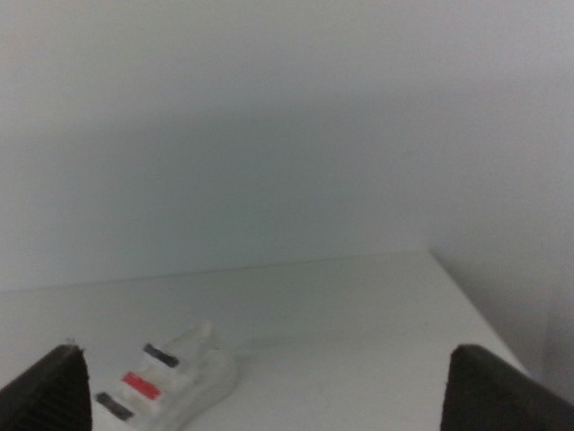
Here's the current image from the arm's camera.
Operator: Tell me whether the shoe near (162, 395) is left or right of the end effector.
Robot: left
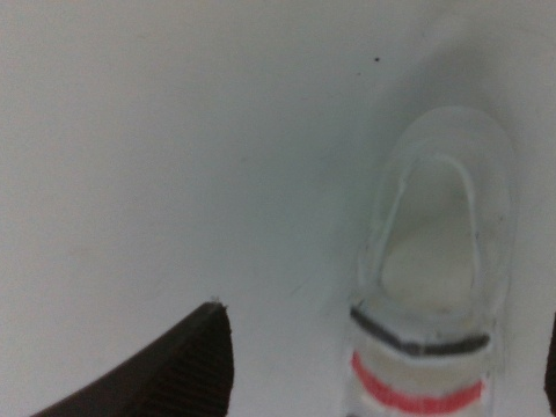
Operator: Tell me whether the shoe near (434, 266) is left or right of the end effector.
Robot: right
